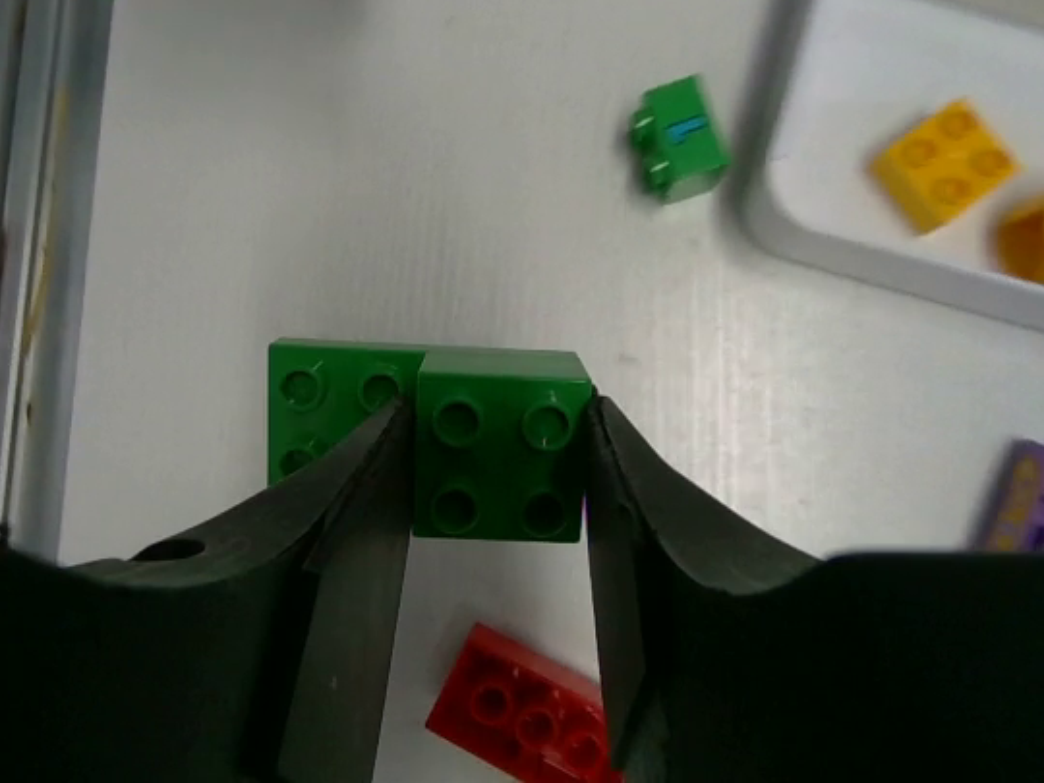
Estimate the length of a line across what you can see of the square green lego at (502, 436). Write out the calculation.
Real span ~ 3.7 cm
Endpoints: (499, 537), (506, 350)
Apparent span = sqrt((506 - 499)**2 + (537 - 350)**2) = 187 px
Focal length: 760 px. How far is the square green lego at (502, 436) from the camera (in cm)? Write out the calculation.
Distance from the camera = focal length * real span / apparent span = 760 * 3.7 / 187 = 15.0 cm
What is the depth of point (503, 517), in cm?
14.4
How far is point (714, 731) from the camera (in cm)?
5.7
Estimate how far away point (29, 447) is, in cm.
29.2
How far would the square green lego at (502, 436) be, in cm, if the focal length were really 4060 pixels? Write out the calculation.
Distance from the camera = focal length * real span / apparent span = 4060 * 3.7 / 187 = 80.3 cm
